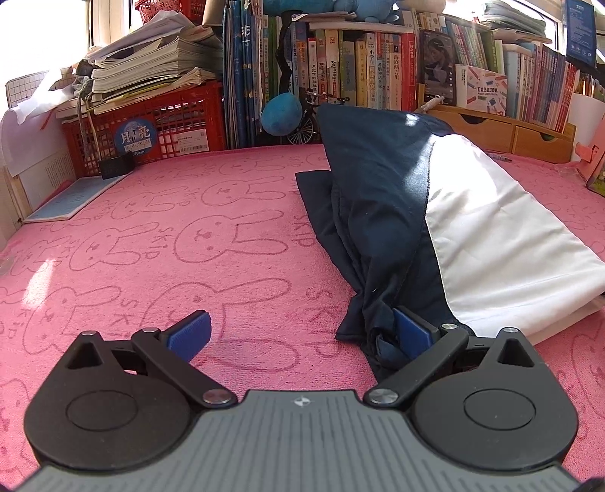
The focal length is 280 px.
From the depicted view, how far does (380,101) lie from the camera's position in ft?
1.589

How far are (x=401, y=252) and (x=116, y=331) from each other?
0.617 ft

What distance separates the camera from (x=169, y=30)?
33.2cm

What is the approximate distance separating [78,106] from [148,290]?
462 millimetres

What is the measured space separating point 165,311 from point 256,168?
0.272 m

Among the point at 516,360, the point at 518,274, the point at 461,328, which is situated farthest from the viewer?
the point at 518,274

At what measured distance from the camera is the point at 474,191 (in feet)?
0.604

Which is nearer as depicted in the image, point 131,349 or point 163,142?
point 131,349

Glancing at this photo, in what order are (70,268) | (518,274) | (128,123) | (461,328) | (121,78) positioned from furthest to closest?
(128,123) → (121,78) → (70,268) → (518,274) → (461,328)

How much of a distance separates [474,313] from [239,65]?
484 mm

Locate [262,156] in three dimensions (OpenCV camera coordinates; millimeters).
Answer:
(-62, -141, 434)

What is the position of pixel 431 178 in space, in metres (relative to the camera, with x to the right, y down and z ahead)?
(0.098, -0.050, 0.194)

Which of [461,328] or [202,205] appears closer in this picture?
[461,328]

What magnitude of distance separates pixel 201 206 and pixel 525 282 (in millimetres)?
306

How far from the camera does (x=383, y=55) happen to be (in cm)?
43.4

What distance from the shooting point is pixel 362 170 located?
195mm

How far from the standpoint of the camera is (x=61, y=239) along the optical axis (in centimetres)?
26.0

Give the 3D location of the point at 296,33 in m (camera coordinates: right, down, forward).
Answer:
(-0.009, -0.377, 0.401)

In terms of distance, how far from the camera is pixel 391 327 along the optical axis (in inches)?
5.01

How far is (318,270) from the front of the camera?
201 millimetres

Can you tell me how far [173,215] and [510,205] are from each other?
31.9cm

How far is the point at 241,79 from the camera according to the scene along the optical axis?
1.385 ft

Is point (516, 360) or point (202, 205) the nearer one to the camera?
point (516, 360)
